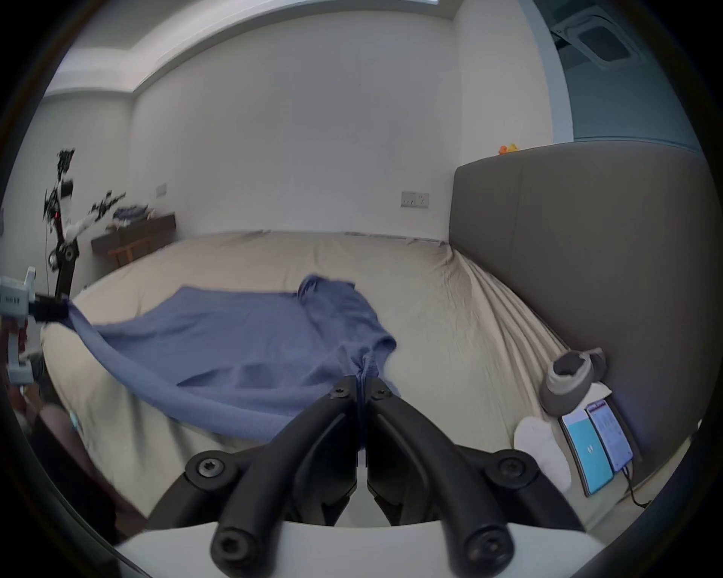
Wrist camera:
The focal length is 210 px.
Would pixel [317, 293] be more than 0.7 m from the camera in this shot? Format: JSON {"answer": false}
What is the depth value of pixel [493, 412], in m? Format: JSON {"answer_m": 0.244}
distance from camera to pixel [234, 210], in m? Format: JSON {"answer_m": 1.321}
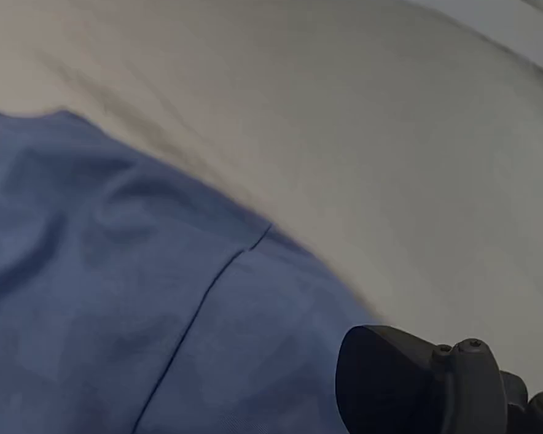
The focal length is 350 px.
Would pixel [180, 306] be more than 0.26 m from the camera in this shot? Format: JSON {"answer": false}
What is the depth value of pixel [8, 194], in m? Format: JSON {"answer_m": 0.139}
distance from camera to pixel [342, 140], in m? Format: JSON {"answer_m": 0.281}
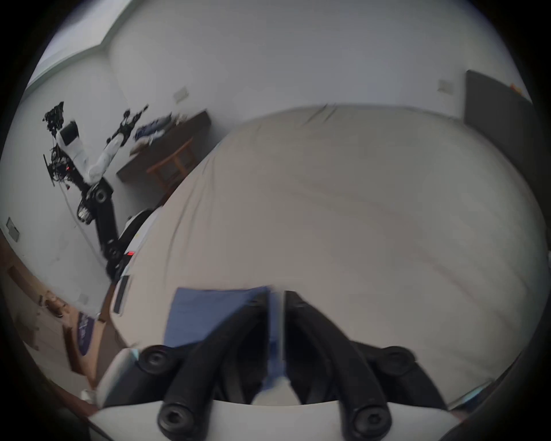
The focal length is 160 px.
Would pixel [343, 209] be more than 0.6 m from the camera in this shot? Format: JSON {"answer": false}
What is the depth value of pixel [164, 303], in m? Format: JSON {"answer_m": 0.300}
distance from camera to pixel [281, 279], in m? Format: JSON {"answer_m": 0.286}
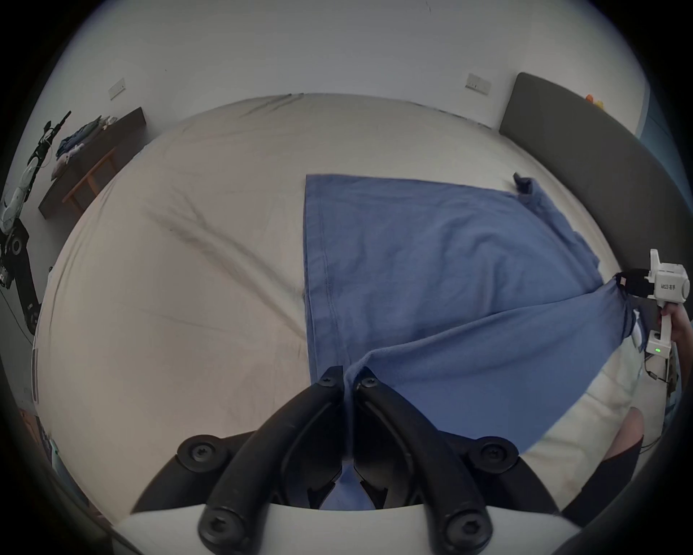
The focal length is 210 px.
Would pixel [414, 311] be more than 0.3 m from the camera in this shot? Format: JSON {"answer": false}
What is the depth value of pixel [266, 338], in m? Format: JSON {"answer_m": 0.158}
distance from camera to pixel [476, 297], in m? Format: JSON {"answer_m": 0.188}
